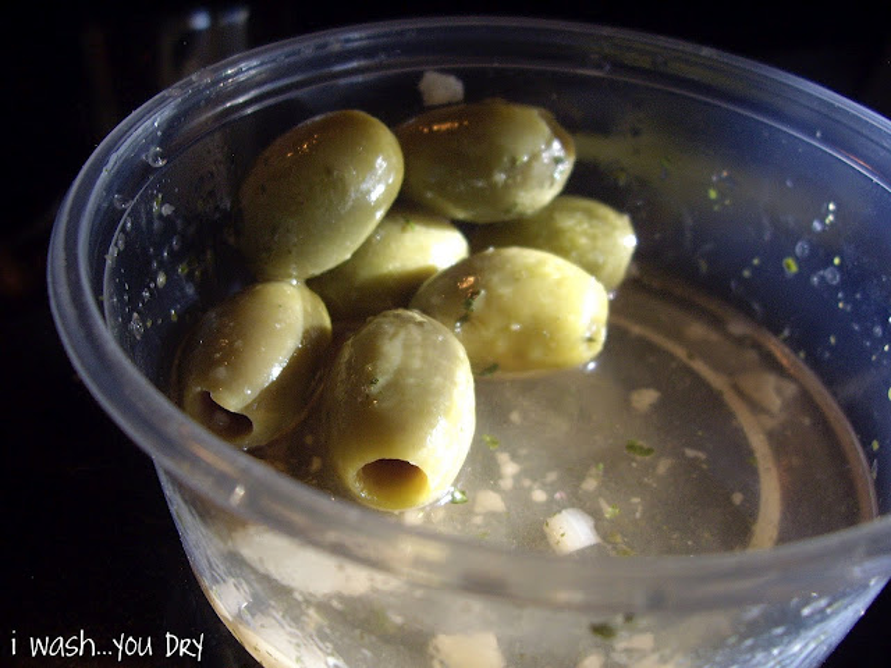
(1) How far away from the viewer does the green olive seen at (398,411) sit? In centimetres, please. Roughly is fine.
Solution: 15
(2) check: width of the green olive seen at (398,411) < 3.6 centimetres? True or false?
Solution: true
